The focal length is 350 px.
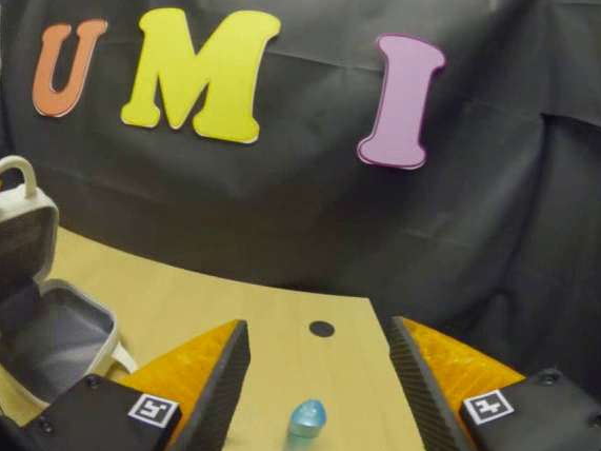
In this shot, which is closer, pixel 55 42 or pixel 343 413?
pixel 343 413

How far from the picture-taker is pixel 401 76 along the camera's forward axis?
0.637 m

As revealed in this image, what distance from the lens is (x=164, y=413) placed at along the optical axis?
2.82 inches

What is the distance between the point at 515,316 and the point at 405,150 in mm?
614

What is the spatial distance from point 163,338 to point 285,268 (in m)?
0.354

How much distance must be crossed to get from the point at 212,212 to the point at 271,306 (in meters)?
0.268

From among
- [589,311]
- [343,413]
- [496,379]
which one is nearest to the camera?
[496,379]

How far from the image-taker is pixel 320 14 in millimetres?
595

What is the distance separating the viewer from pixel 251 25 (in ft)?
1.987

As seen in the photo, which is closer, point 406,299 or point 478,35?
point 478,35

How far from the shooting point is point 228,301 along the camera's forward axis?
0.715 meters

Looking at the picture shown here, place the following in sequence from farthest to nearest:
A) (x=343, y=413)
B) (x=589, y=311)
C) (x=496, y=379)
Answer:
(x=589, y=311) > (x=343, y=413) > (x=496, y=379)

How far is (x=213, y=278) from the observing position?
2.605ft

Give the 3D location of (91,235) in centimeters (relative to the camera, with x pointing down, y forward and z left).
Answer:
(3.7, 78.6, 55.0)

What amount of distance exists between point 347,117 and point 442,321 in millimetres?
674

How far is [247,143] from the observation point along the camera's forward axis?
699 millimetres

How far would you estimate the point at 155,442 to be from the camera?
6.0 cm

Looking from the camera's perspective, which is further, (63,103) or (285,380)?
(63,103)

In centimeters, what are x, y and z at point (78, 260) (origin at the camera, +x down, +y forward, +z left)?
(10.3, 69.9, 53.2)

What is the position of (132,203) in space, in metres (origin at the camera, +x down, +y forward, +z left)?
(-0.054, 0.751, 0.400)

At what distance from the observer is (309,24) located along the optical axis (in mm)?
604

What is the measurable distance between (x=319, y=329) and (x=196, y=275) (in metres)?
0.321

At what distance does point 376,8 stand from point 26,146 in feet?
3.193
